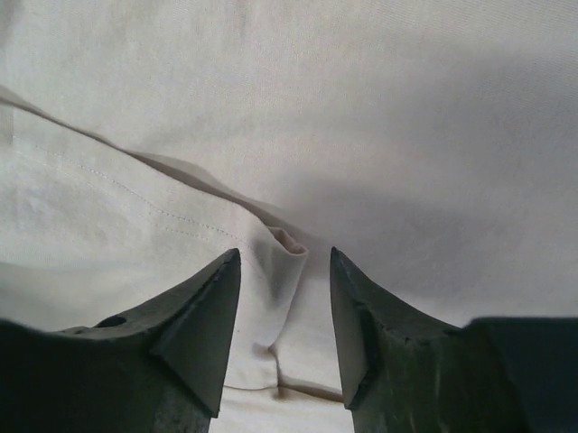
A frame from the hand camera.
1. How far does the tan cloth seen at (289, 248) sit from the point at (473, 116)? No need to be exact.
4 inches
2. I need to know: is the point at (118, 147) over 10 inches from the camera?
no
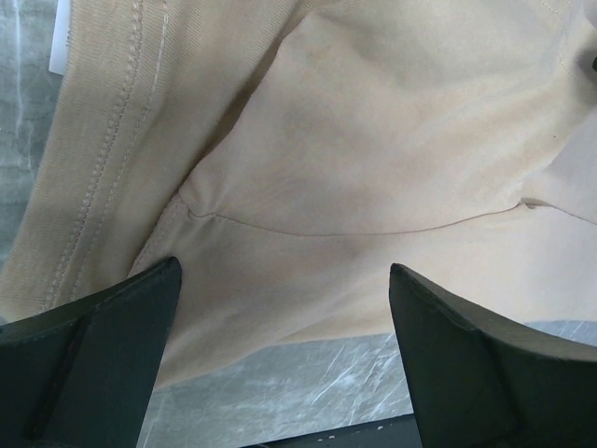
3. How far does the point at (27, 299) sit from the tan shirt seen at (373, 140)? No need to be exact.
6 inches
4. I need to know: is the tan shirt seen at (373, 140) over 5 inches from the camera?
yes
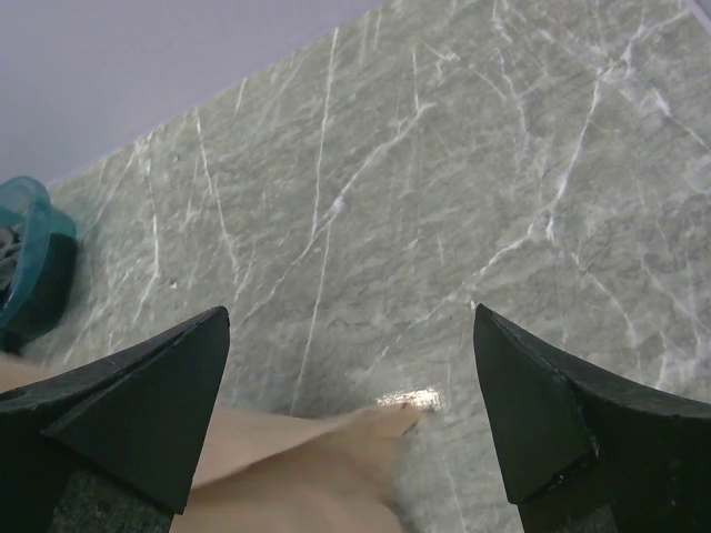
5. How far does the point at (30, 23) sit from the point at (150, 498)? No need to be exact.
25 inches
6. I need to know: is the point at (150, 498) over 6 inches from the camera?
no
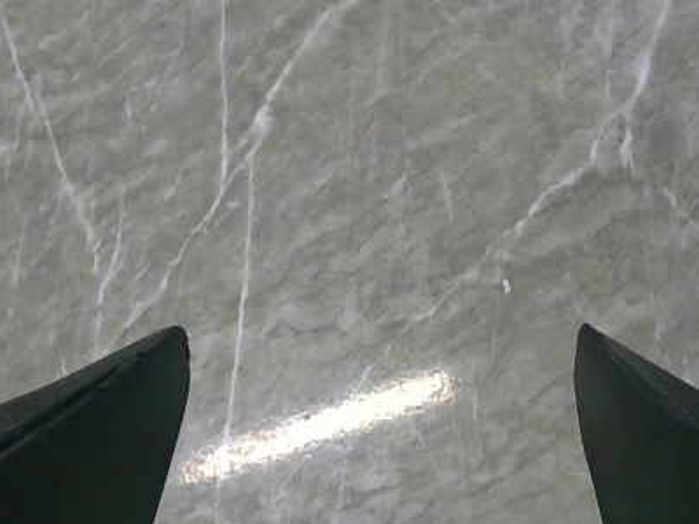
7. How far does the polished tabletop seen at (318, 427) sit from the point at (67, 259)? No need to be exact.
9 inches
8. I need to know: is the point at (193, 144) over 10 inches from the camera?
yes
